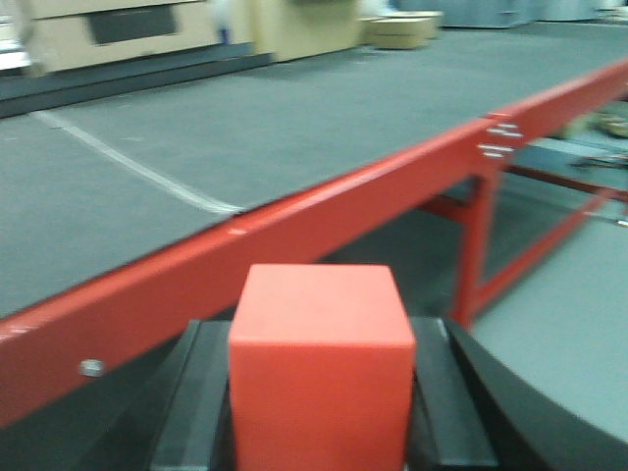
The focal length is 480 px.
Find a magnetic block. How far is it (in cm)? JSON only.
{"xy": [323, 368], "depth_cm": 8.7}
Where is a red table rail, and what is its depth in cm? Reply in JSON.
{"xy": [294, 231], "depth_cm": 66.3}
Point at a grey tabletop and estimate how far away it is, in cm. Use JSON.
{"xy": [294, 109], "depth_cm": 110.5}
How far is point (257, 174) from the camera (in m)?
0.77
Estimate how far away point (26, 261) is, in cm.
56.5
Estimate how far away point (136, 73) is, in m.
1.31
